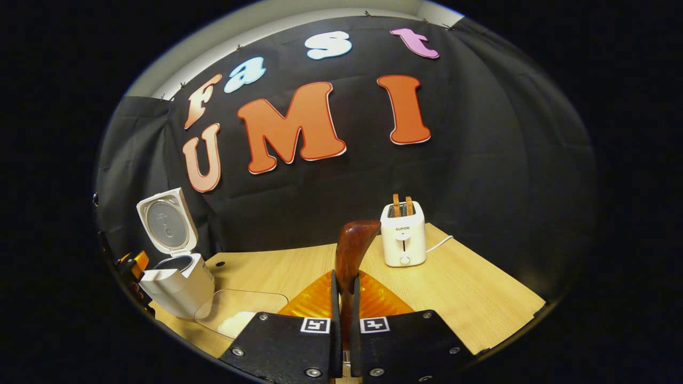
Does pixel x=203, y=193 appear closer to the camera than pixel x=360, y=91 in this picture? No
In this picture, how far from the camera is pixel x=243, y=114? About 57.6 centimetres
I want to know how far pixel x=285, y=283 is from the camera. About 53.2 centimetres
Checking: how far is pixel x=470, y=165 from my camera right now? About 58.4 centimetres
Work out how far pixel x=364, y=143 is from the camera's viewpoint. About 60.7 centimetres
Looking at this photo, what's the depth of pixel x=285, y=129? About 59.5 centimetres
